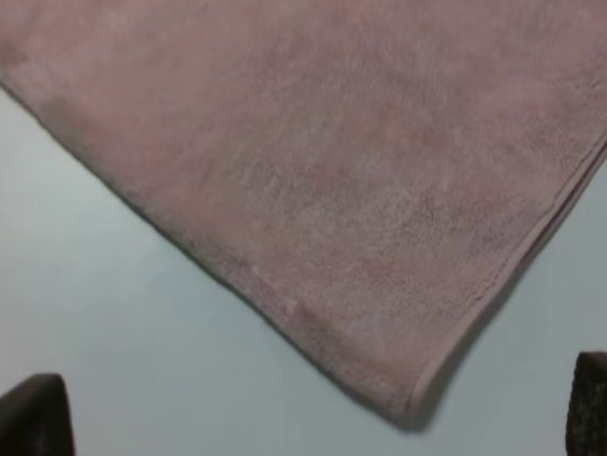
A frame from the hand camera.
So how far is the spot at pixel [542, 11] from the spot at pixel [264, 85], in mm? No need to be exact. Estimated: 184 mm.
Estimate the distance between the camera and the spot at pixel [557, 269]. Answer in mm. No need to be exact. About 360 mm from the camera.
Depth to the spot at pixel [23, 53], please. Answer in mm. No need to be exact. 374 mm or so.
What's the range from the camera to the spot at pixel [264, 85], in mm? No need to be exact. About 378 mm.
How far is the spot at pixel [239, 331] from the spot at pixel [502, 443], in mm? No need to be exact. Looks like 143 mm.
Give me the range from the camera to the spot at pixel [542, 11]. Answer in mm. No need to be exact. I'd estimate 415 mm.
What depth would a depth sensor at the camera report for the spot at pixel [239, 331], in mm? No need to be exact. 337 mm or so.
